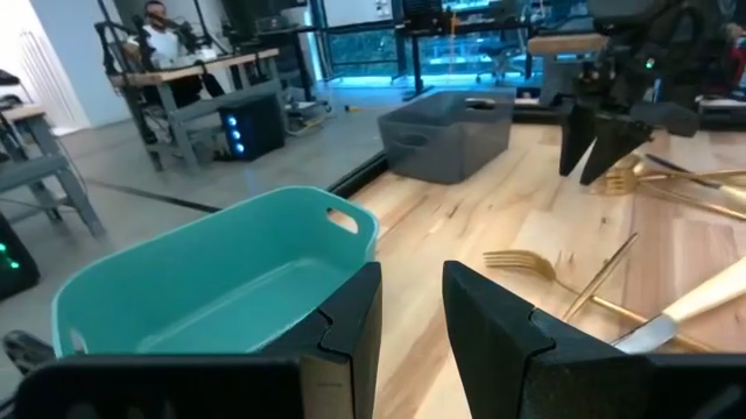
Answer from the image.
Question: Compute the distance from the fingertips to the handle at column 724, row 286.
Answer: 29.2cm

